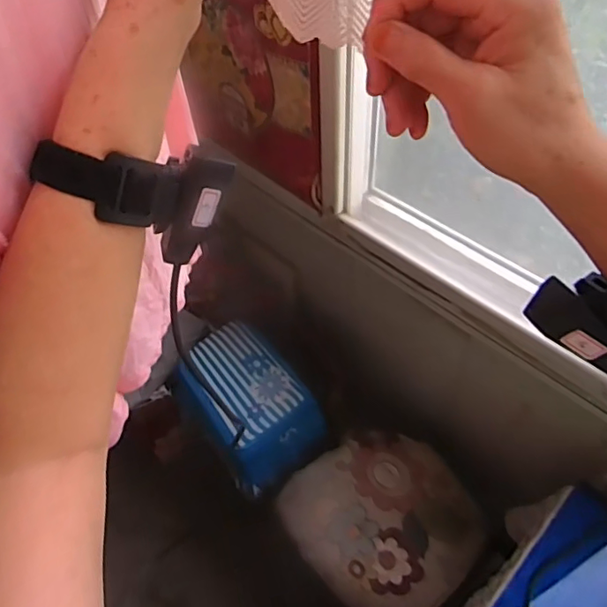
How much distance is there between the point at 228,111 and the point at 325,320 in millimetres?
597

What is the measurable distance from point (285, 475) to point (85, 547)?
1.073 m

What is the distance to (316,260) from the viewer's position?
1.317 m

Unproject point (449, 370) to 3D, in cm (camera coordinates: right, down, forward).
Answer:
(30.2, 13.5, 114.7)

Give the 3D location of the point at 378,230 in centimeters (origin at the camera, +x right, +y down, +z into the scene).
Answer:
(14.3, -14.1, 101.7)

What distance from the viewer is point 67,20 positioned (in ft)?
0.845

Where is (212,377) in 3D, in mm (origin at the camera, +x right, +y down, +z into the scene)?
(-214, 169, 1256)

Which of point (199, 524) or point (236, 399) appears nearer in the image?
point (236, 399)

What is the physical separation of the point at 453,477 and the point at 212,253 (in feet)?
2.616

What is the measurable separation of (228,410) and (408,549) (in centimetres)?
45.8

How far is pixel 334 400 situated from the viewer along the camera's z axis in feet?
4.756

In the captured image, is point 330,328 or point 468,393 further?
point 330,328

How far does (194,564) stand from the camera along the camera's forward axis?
151.2 cm

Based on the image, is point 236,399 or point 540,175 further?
point 236,399

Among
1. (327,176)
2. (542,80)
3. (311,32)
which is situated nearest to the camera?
(542,80)

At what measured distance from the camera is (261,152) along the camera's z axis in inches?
42.06

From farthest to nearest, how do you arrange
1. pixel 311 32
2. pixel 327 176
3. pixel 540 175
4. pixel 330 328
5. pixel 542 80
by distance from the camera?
1. pixel 330 328
2. pixel 327 176
3. pixel 311 32
4. pixel 540 175
5. pixel 542 80

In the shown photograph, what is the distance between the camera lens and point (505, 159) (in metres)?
0.261

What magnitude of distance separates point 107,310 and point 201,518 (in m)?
1.405

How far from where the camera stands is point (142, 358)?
0.467 m

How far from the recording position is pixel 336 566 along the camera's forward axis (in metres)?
1.109

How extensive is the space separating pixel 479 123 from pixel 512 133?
0.053ft

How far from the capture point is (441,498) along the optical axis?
1.182 m
